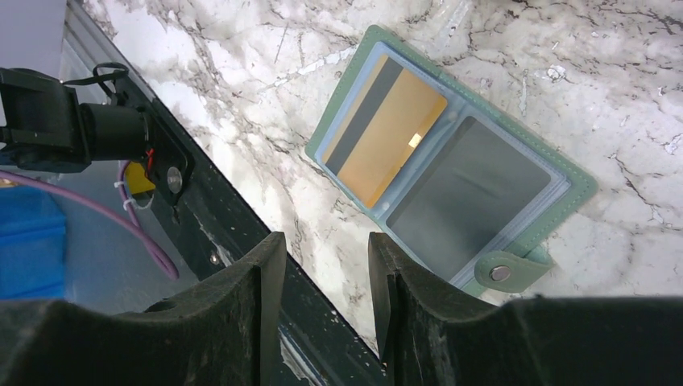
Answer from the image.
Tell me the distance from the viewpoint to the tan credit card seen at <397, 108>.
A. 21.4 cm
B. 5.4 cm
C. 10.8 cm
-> A. 21.4 cm
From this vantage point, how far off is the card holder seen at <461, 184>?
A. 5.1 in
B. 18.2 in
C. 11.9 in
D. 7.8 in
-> D. 7.8 in
